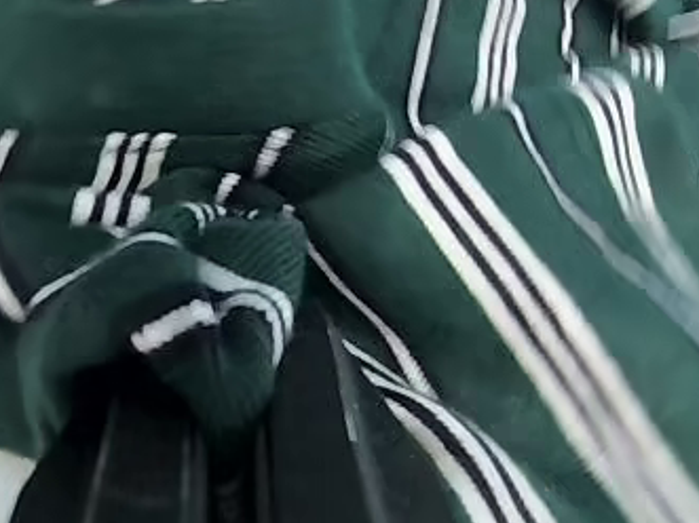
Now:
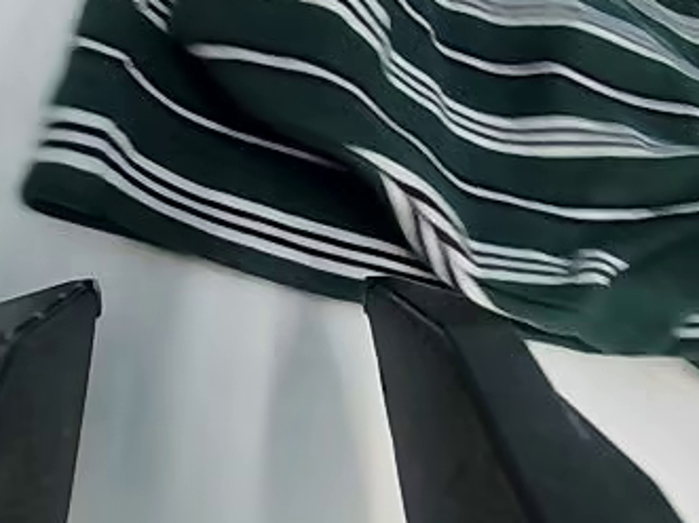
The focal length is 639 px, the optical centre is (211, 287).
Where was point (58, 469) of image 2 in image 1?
on the gripper
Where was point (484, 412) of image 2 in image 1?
on the gripper
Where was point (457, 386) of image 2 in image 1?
on the gripper
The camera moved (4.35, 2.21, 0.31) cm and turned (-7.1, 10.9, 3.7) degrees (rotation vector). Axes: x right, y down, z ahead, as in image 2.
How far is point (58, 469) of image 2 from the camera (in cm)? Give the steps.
Match in image 1: it moves with the camera, so can't triangulate
Depth ≈ 8.0 cm
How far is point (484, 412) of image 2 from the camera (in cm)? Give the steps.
Match in image 1: it moves with the camera, so can't triangulate
Depth ≈ 6.1 cm
